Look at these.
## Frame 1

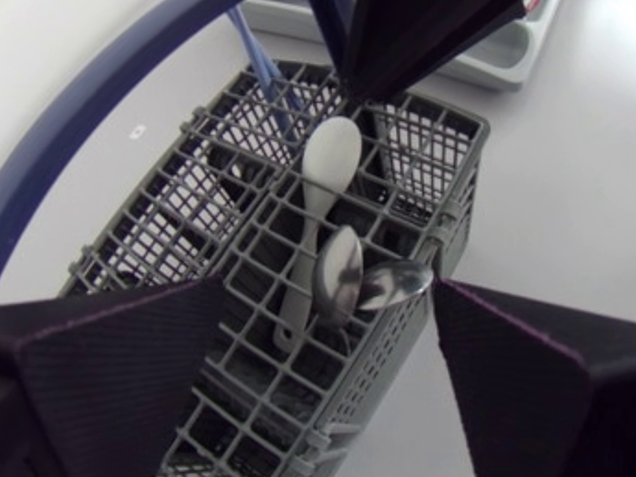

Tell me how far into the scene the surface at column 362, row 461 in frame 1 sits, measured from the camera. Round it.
23 cm.
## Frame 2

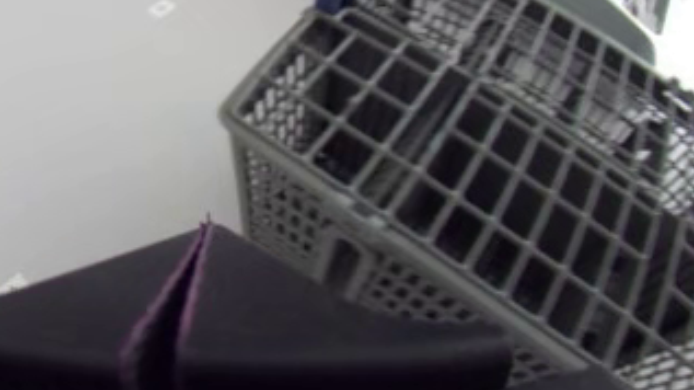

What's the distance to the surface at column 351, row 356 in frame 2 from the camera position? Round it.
4 cm.
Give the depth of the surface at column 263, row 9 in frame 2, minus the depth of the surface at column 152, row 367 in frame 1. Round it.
28 cm.
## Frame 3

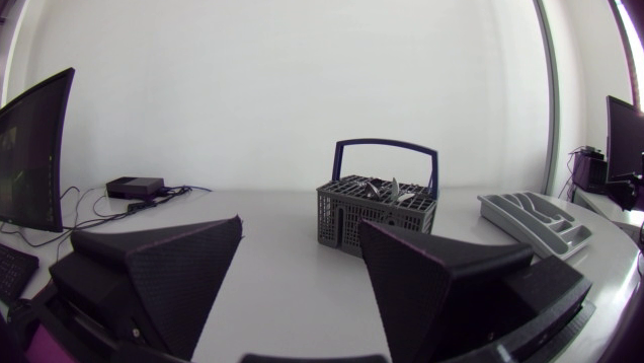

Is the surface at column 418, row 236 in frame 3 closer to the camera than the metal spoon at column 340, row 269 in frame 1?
Yes.
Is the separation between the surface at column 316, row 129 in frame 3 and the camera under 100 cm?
Yes.
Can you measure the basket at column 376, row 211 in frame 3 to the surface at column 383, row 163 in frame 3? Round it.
48 cm.
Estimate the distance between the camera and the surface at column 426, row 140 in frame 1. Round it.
18 cm.
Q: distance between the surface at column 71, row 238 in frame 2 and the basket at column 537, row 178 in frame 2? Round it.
24 cm.
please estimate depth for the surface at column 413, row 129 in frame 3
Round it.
80 cm.
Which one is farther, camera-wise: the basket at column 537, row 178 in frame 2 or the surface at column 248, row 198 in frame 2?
The surface at column 248, row 198 in frame 2.
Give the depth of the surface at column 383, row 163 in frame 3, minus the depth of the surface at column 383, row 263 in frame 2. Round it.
67 cm.
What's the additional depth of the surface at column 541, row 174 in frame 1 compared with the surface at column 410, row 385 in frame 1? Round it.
4 cm.
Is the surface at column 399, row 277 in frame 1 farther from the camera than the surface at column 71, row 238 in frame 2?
No.
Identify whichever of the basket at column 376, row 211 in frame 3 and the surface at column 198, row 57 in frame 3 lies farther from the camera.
The surface at column 198, row 57 in frame 3.
